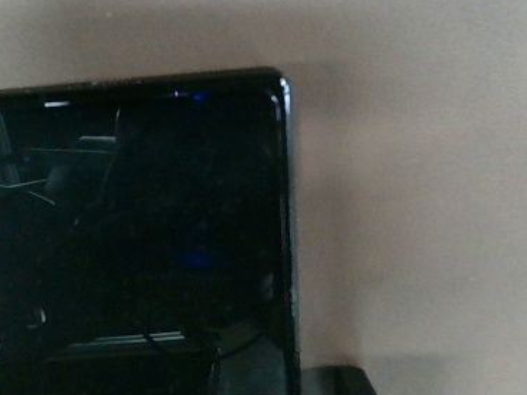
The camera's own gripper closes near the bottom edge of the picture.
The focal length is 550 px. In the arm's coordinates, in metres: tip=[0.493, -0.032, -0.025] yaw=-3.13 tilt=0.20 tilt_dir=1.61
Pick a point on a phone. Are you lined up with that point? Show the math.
Phone: pixel (128, 262)
Where the gripper would land: (179, 379)
Offset right in the picture ≈ -0.007 m
Offset up in the picture ≈ 0.054 m
Picture right, in the arm's axes = (cos(yaw), sin(yaw)) = (cos(-3.13), sin(-3.13)) = (-1.000, -0.012)
Picture up, in the arm's axes = (-sin(yaw), cos(yaw)) = (0.012, -1.000)
Move = offset right · picture right + offset up · picture up = -0.007 · (-1.000, -0.012) + 0.054 · (0.012, -1.000) = (0.008, -0.054) m
Target = tip + move = (0.493, -0.032) + (0.008, -0.054) = (0.501, -0.086) m
Length of the move = √(0.008² + (-0.054)²) = 0.055 m
Lined up (within 0.02 m)? 0.055 ≥ 0.02, so no
